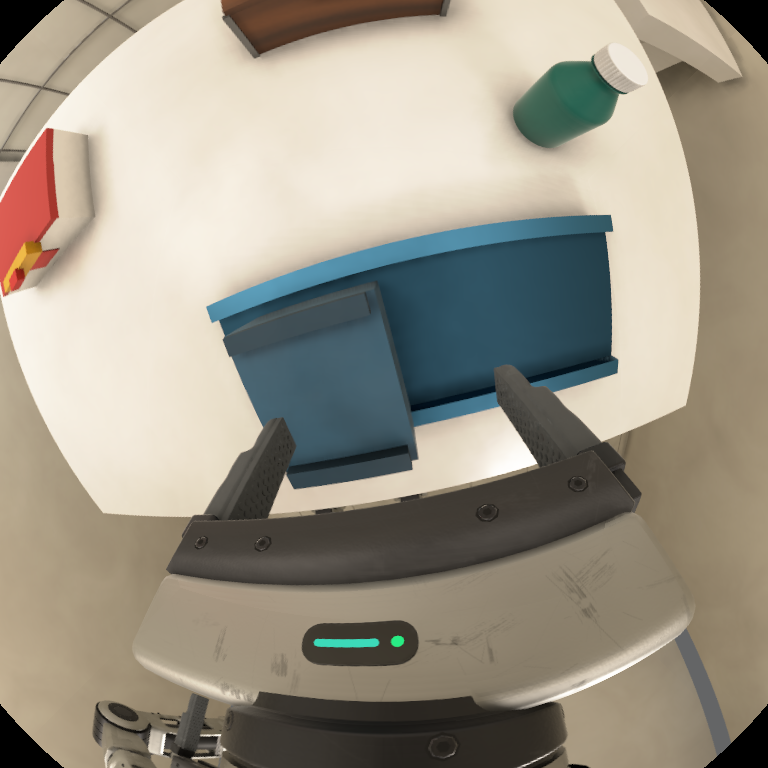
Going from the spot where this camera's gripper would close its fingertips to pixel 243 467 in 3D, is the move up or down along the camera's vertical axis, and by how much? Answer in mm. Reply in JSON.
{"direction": "down", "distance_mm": 22}

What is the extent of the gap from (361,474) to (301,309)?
116mm

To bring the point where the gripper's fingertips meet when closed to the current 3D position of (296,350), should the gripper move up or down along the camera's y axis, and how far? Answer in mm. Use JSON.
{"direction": "up", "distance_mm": 34}

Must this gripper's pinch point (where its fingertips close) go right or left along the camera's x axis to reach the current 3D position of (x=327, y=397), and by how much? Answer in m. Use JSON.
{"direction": "left", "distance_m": 0.038}

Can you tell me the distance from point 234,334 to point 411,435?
0.428 feet

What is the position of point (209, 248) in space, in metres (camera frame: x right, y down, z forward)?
(-0.159, -0.124, 0.224)

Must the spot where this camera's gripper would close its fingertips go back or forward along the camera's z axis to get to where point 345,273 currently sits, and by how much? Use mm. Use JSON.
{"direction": "forward", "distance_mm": 53}

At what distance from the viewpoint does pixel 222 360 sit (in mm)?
269

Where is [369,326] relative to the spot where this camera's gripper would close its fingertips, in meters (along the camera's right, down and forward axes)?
(-0.011, -0.046, 0.018)

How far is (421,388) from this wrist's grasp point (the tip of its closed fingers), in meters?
0.11

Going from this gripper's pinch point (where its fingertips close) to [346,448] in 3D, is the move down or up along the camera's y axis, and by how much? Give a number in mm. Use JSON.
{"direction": "down", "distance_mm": 32}

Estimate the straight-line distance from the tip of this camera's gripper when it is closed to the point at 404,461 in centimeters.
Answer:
6.0

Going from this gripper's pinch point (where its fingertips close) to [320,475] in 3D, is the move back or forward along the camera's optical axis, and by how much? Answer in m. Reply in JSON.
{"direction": "forward", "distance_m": 0.051}

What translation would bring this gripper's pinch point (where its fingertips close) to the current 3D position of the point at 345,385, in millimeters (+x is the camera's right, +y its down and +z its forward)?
(-26, -12, 33)

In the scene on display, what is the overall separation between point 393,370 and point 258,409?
0.10 m

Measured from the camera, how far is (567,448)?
0.08 metres

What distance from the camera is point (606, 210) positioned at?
20.1 centimetres

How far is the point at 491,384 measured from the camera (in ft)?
0.83

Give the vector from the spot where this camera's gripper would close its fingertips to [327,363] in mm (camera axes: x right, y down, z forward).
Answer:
(-37, -26, 27)

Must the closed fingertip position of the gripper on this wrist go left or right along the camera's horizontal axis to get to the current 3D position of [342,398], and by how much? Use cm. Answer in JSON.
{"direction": "left", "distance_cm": 2.9}
